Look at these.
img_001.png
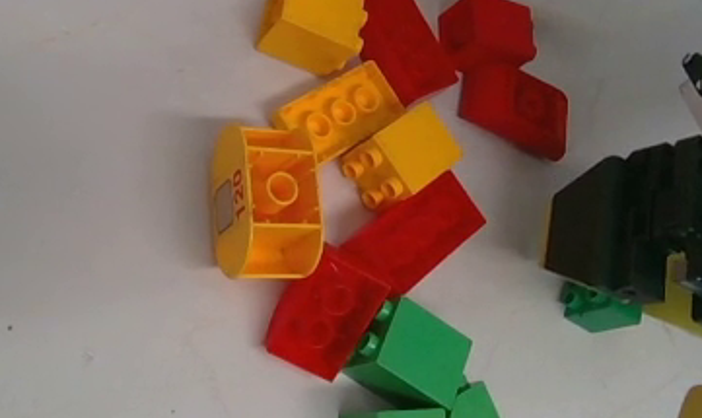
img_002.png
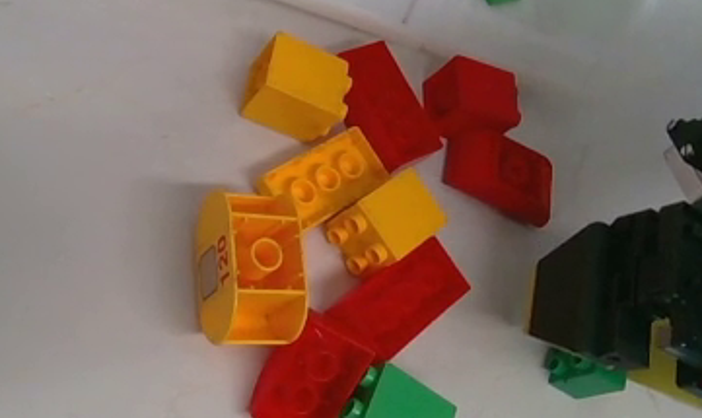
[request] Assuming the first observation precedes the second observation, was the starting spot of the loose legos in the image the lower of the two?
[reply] no
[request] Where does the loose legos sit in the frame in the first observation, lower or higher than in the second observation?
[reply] higher
